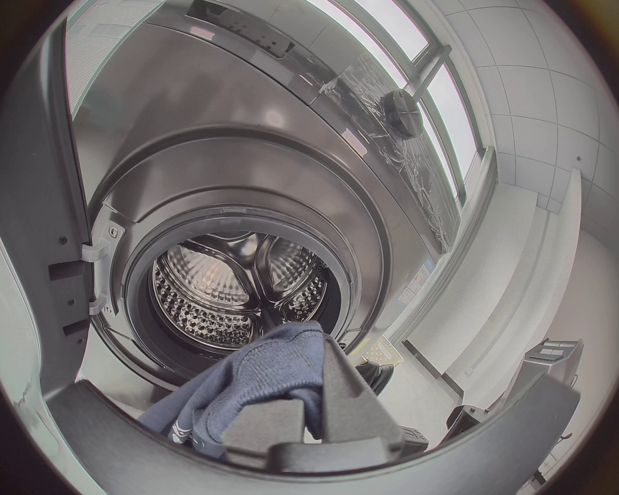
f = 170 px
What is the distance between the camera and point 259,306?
approximately 21.3 inches
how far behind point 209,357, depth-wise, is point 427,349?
approximately 50.9 inches
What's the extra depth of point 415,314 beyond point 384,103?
approximately 57.6 inches
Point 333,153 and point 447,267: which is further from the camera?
point 447,267
